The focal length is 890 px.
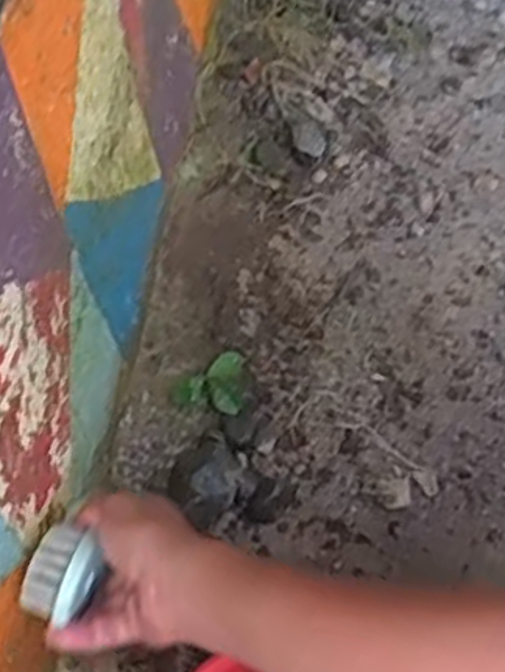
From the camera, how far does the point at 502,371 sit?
0.699 meters

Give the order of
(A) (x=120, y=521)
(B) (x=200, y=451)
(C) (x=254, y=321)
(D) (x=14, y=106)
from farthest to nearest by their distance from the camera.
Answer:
(C) (x=254, y=321) → (B) (x=200, y=451) → (A) (x=120, y=521) → (D) (x=14, y=106)

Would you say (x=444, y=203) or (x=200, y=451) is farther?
(x=444, y=203)

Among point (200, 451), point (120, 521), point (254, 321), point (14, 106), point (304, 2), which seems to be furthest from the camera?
point (304, 2)

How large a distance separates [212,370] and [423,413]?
16.4 cm

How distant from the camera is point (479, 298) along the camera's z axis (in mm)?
734

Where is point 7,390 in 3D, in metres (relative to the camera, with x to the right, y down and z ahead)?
(-0.128, 0.028, 0.465)

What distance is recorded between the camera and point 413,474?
2.160 ft

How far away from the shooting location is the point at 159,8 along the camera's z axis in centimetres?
64.9

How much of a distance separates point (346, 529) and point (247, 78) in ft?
1.406

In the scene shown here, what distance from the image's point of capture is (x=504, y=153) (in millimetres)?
810

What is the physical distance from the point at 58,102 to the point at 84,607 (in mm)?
288

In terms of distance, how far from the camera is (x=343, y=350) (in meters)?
0.709

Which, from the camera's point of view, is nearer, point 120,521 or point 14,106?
point 14,106

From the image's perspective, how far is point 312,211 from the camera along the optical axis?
783 millimetres

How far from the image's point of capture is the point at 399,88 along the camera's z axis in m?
0.851

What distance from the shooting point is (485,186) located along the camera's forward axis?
2.599 ft

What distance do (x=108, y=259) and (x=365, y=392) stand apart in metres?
0.226

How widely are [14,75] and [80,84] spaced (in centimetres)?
9.2

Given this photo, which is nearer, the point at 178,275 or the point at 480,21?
the point at 178,275

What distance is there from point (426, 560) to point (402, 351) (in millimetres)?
166

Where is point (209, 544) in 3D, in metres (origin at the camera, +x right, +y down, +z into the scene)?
(-0.022, 0.106, 0.456)

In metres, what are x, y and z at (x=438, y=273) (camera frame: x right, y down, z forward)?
(0.156, -0.053, 0.751)
